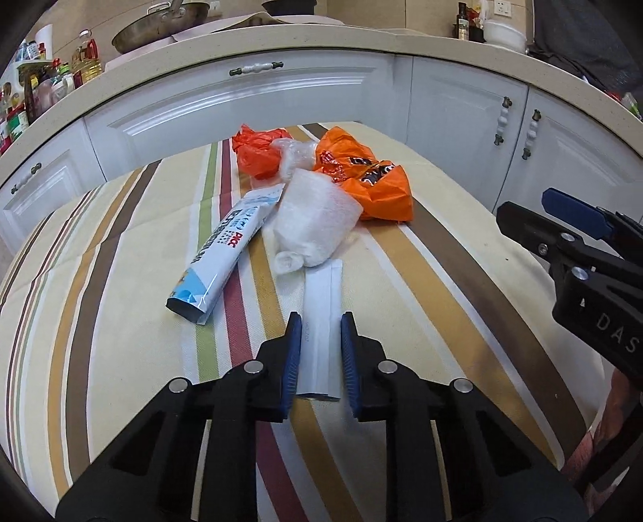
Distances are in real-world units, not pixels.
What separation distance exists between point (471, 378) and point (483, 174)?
57.8cm

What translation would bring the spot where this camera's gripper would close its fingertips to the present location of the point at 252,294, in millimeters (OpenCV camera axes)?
(-42, -14, 14)

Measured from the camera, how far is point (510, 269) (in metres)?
0.15

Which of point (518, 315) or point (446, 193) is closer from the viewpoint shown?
point (518, 315)

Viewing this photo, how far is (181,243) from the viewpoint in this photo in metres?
0.18

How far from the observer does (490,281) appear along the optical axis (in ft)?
0.47

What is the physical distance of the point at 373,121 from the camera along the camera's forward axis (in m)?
0.66

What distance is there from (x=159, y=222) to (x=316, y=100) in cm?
50.8

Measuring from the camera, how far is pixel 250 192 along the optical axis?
0.22 meters

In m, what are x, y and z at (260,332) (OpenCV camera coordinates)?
(-0.033, 0.039, 0.127)

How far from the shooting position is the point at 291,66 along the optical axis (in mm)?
434

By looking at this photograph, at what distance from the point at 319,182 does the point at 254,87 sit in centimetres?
46.8

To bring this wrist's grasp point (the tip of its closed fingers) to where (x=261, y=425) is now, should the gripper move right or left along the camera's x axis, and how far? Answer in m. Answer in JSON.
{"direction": "left", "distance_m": 0.028}

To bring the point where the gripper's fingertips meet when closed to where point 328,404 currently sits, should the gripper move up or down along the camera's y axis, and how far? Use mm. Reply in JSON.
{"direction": "down", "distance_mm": 31}

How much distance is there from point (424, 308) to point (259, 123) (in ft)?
1.78

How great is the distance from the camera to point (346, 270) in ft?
0.51

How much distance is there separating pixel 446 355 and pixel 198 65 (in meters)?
0.58

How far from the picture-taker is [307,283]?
0.470 feet

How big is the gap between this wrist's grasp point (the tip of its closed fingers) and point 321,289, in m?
0.02

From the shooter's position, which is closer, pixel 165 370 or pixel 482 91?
pixel 165 370

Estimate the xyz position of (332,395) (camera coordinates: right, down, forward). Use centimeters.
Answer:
(0.5, 6.1, 9.9)

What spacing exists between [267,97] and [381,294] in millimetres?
530

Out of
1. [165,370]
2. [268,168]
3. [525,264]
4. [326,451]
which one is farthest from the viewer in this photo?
[268,168]

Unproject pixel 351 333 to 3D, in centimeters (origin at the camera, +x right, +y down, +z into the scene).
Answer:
(1.2, 3.1, 10.2)

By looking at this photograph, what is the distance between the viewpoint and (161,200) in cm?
23.6

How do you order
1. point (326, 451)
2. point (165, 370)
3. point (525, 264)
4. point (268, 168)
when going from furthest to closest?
point (268, 168), point (525, 264), point (165, 370), point (326, 451)

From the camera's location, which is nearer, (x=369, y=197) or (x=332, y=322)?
(x=332, y=322)
